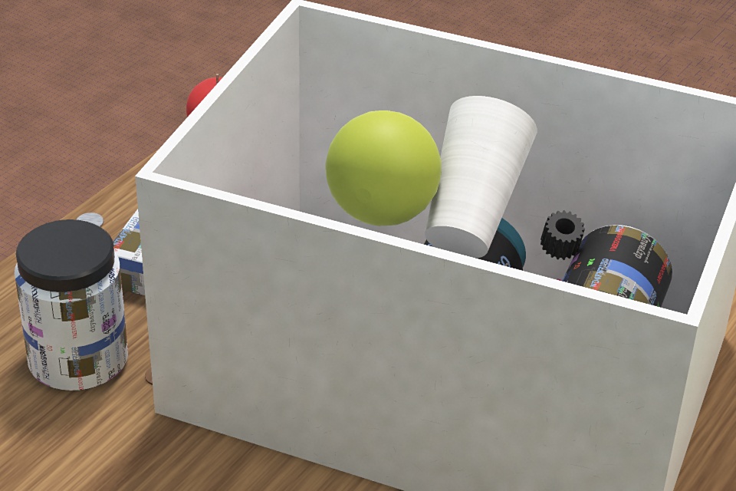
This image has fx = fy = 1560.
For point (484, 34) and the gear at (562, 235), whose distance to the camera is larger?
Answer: Point (484, 34).
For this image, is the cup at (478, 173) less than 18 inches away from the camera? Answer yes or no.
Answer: No.
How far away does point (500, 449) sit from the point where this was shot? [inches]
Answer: 41.8 inches.
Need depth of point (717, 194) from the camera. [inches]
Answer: 46.4 inches.
